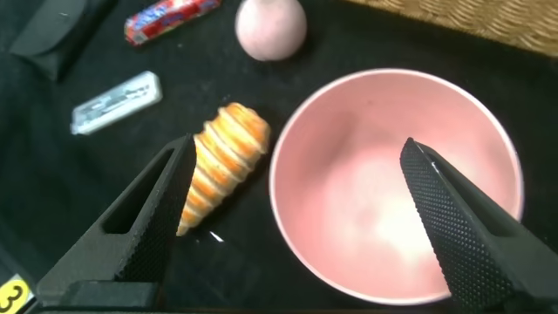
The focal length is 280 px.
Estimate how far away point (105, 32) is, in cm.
39.1
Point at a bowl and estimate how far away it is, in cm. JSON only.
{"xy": [392, 174], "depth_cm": 24.2}
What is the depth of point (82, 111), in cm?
35.7
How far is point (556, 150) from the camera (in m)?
0.210
